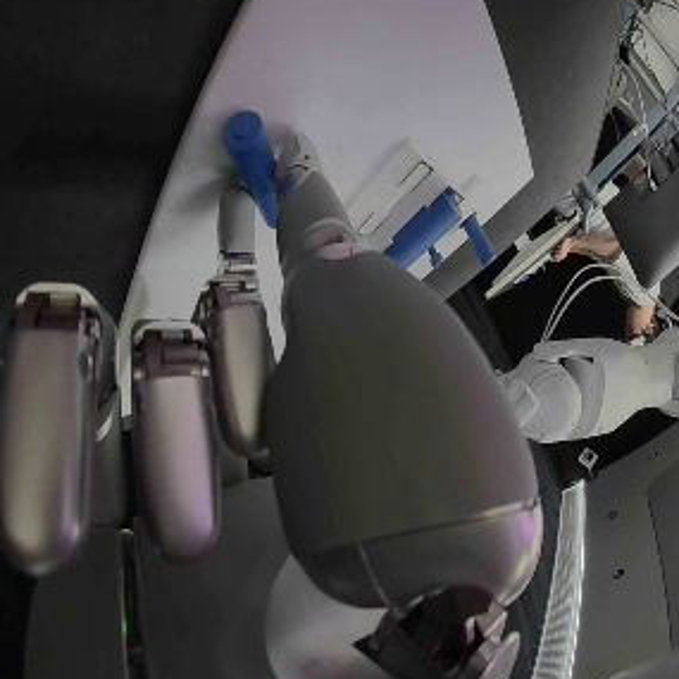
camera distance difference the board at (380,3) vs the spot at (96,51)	29 mm
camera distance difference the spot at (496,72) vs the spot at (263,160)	44 mm
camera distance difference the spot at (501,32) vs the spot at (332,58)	29 mm
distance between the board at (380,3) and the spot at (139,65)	81 mm
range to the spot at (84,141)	72 mm
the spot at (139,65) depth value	66 mm
